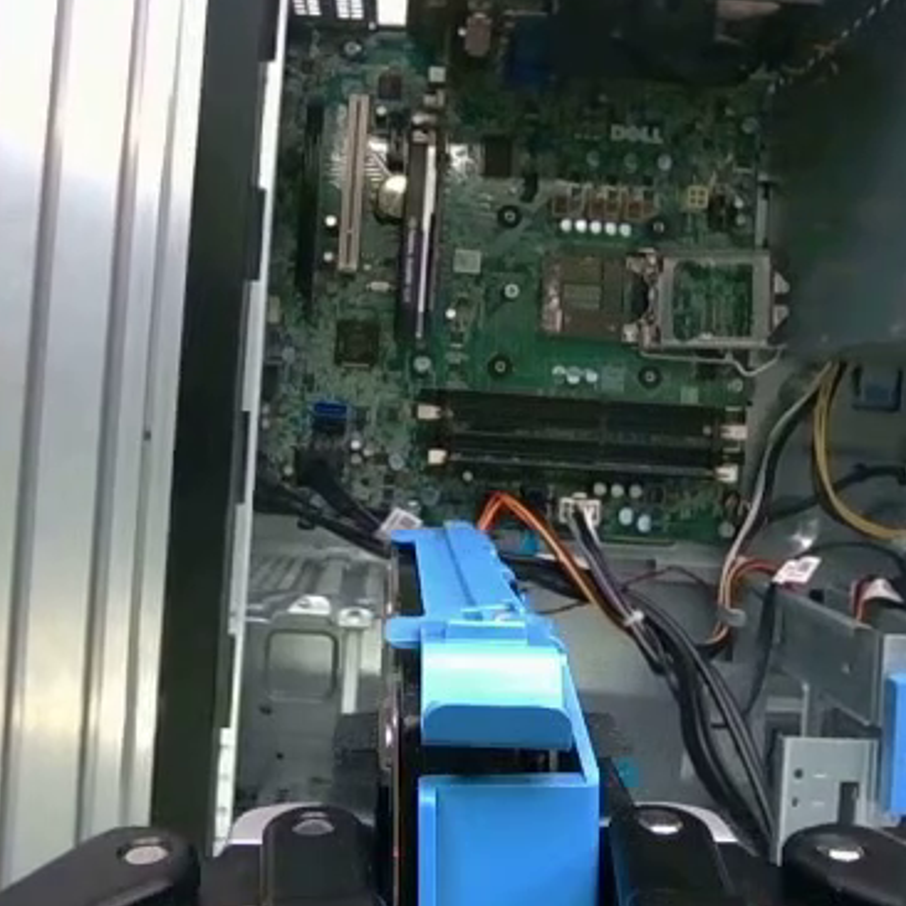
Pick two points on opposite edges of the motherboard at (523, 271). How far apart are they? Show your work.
Physical size ≈ 20.3 cm
Endpoints: (503, 488), (541, 81)
Size in pixels = √((541 - 503)² + (488 - 81)²) = 409 px
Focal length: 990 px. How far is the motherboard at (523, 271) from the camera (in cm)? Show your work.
Depth = focal length × physical size / size in pixels = 990 × 20.3 / 409 = 49.1 cm
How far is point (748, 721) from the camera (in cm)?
42.6
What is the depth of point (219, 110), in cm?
33.0
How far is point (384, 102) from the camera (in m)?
0.488
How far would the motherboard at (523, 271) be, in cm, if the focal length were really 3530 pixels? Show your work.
Depth = focal length × physical size / size in pixels = 3530 × 20.3 / 409 = 175.2 cm
